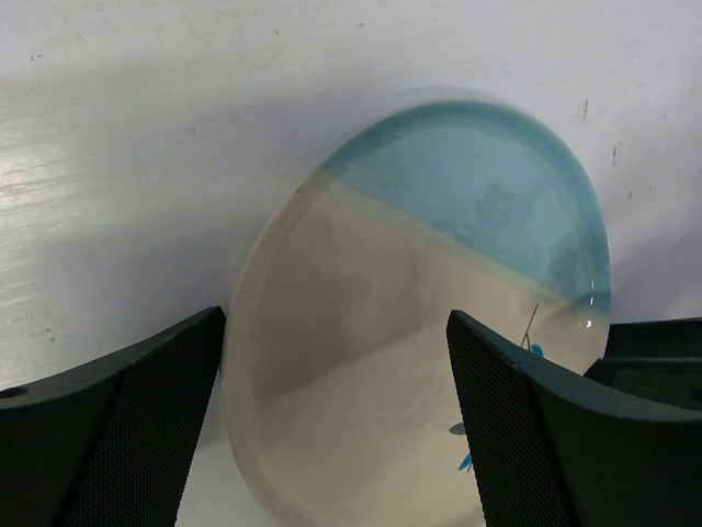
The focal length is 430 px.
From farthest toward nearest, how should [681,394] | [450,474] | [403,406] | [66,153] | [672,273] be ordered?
[672,273] > [450,474] > [403,406] > [681,394] > [66,153]

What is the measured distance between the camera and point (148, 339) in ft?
0.365

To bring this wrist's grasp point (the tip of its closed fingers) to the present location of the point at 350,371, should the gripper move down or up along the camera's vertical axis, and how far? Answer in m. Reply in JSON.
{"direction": "down", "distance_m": 0.023}

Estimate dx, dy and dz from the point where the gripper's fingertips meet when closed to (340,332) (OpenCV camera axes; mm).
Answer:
(3, 7, 13)

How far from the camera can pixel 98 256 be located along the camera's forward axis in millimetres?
128

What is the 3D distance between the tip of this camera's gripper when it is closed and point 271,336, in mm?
23

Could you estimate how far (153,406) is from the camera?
0.325ft

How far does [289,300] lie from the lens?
15.2 centimetres

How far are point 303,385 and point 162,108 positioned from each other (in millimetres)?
105

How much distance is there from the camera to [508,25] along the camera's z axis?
17.9 cm

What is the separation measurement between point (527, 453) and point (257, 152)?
0.379 ft

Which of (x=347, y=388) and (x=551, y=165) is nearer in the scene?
(x=347, y=388)

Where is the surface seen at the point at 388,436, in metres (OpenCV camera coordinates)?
(0.017, 0.073, 0.183)

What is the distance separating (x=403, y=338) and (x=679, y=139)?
211 millimetres

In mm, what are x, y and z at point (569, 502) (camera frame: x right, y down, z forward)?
(36, 38, 69)

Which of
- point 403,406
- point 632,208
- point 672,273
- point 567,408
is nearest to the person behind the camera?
point 567,408

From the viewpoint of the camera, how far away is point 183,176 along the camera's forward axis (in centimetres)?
13.4

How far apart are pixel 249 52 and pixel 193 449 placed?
12.3 centimetres

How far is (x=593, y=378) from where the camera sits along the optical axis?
0.162m

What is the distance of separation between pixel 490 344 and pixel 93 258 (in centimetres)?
11.6

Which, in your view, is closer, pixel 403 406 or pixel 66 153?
pixel 66 153

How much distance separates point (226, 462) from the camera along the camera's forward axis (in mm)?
157

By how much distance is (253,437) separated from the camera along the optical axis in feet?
0.511

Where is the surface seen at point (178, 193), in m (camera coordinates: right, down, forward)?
(-0.054, -0.023, 0.134)

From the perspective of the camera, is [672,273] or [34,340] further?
[672,273]

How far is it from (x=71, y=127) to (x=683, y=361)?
209mm

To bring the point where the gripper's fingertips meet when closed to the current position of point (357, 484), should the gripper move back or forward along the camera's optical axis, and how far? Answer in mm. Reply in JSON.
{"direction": "forward", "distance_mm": 32}
